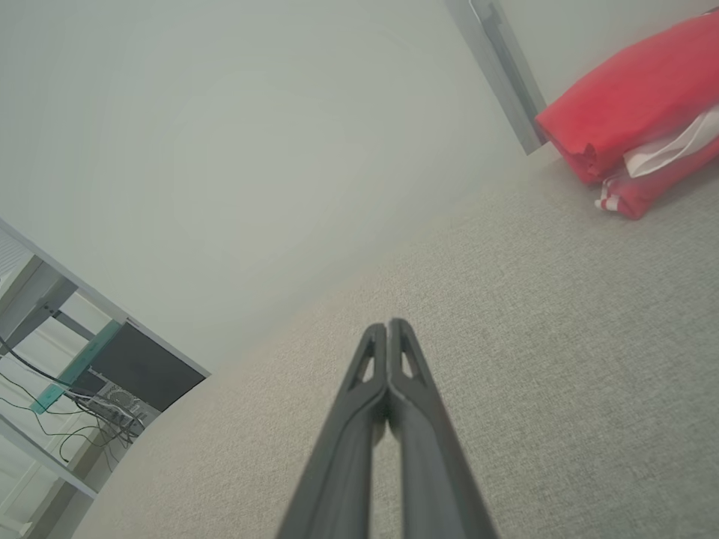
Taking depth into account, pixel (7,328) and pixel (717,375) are 149.9cm apart.
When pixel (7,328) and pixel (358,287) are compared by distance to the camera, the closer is pixel (358,287).
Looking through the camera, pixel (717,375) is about 14.2cm away.
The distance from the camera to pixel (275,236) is 81.9cm.
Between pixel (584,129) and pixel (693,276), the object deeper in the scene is pixel (584,129).
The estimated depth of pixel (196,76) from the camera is 68.9cm.
